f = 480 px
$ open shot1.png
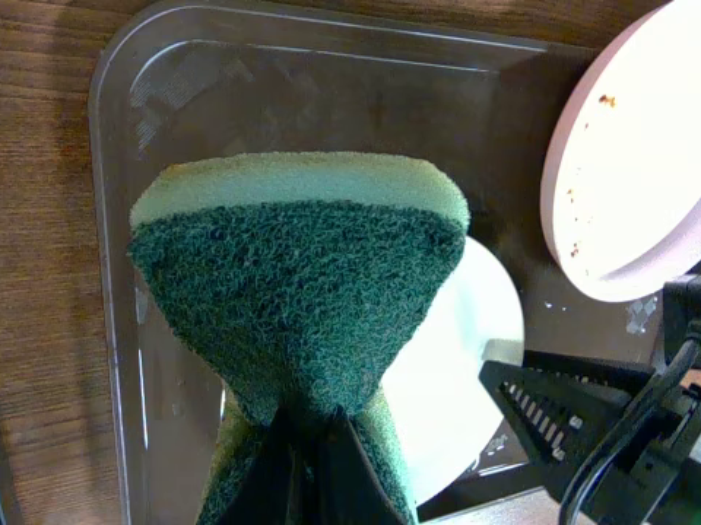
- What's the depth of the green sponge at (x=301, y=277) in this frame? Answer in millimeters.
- 72 mm.
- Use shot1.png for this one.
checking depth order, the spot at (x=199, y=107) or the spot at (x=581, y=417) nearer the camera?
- The spot at (x=199, y=107).
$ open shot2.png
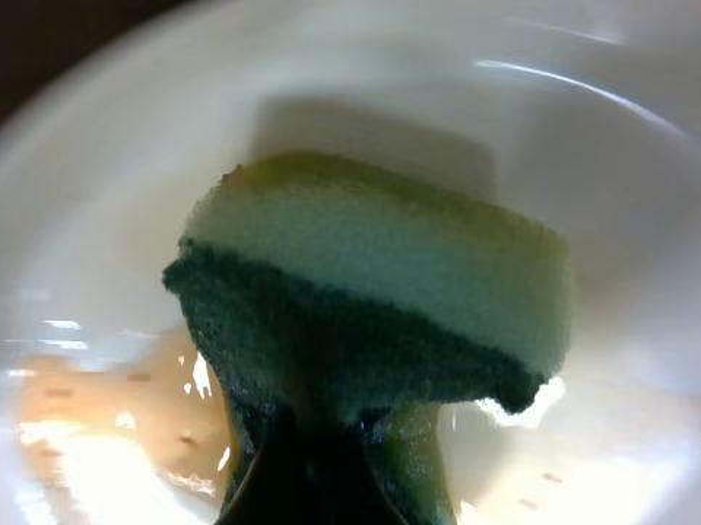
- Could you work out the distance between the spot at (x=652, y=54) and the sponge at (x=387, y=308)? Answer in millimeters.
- 63 mm.
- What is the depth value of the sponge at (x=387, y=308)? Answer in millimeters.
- 85 mm.
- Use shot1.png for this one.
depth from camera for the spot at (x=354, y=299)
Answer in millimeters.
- 75 mm.
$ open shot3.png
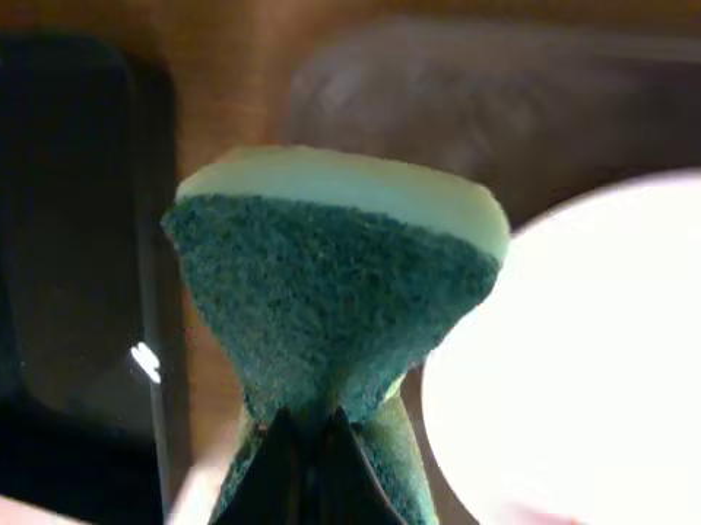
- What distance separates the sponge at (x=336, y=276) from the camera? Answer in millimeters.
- 79 mm.
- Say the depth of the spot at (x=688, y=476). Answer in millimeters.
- 222 mm.
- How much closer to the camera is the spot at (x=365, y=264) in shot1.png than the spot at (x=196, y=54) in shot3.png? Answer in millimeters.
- 142 mm.
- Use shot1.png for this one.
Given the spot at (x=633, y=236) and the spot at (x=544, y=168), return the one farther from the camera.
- The spot at (x=633, y=236).
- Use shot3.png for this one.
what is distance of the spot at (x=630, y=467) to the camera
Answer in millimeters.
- 225 mm.
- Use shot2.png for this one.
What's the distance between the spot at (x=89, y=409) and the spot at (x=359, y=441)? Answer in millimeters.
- 58 mm.
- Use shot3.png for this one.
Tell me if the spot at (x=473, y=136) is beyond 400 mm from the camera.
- Nope.
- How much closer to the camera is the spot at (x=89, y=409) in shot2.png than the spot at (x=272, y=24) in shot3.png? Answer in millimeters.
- 106 mm.
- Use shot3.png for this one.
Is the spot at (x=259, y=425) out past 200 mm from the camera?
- Nope.
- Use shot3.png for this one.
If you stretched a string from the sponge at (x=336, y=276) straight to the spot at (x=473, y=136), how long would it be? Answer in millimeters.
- 141 mm.
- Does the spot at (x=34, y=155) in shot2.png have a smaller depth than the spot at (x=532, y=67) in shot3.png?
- Yep.
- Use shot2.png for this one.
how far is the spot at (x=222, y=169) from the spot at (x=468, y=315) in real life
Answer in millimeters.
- 53 mm.
